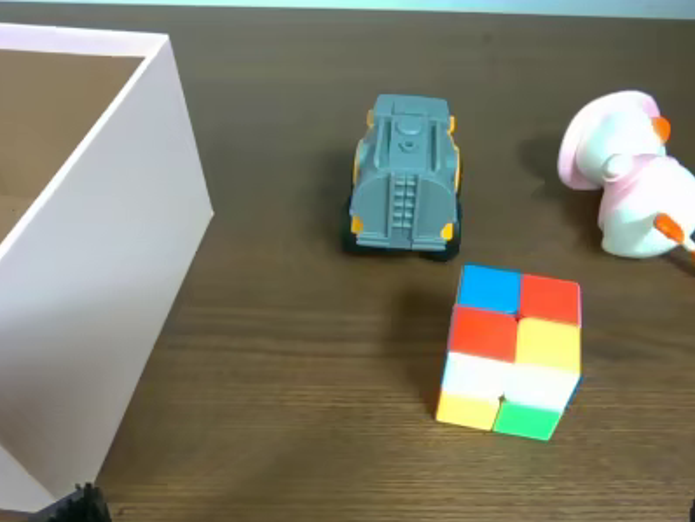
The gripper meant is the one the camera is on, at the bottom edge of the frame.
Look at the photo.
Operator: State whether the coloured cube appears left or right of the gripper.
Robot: right
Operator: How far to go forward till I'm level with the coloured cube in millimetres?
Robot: 113 millimetres
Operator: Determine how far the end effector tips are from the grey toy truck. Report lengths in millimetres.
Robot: 194 millimetres
